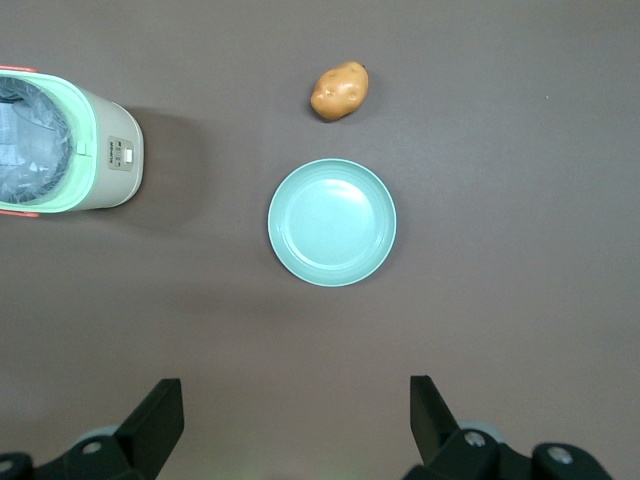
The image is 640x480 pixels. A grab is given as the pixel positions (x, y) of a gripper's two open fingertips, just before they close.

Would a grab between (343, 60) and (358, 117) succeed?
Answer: Yes

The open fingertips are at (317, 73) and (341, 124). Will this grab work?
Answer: Yes

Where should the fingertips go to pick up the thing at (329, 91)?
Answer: [[328, 66], [350, 120]]

